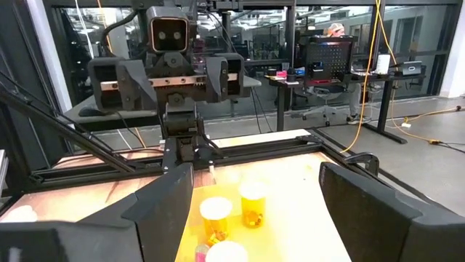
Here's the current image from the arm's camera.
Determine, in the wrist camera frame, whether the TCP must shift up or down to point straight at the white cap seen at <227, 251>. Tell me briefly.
Down from the camera's view.
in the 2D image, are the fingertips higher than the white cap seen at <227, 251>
Yes.
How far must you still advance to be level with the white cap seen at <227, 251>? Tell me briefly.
Something like 99 millimetres.
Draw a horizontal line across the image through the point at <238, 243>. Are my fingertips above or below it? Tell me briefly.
In the image, the fingertips are above the point at <238, 243>.
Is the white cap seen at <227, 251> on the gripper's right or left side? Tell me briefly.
Left for the white cap seen at <227, 251>.
